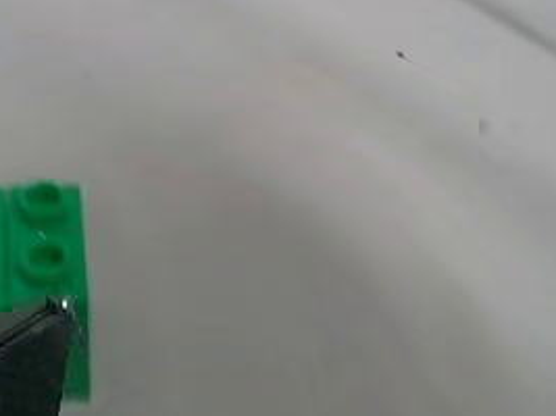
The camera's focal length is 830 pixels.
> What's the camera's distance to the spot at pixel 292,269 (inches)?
It's roughly 8 inches from the lens.
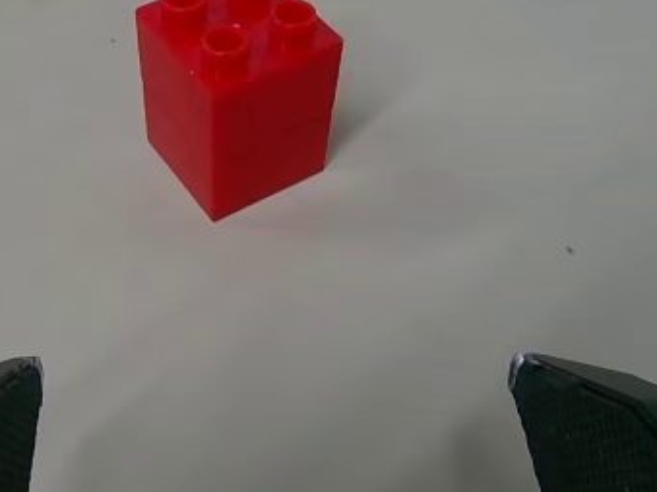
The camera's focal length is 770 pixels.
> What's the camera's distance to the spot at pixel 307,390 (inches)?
It's roughly 5 inches from the lens.
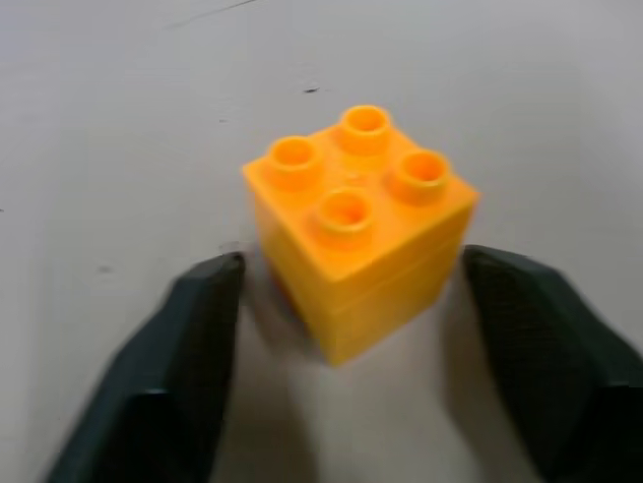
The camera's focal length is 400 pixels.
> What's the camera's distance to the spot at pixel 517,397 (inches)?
It's roughly 3 inches from the lens.
